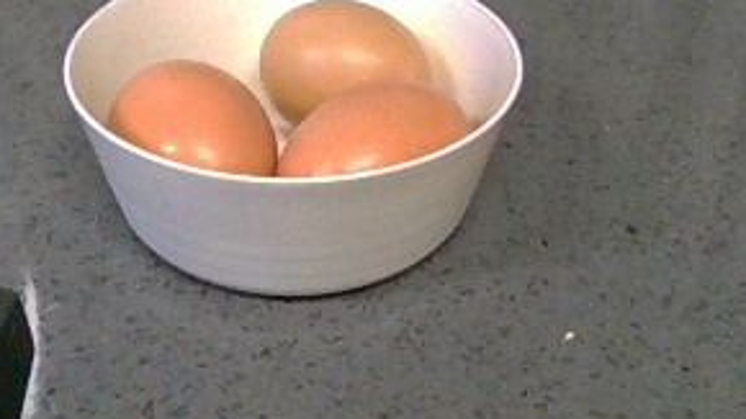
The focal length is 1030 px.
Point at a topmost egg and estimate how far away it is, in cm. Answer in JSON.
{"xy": [327, 47], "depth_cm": 28.8}
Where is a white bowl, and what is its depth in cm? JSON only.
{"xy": [258, 235], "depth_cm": 23.2}
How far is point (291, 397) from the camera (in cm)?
22.8
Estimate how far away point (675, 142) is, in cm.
32.1
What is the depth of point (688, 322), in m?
0.25
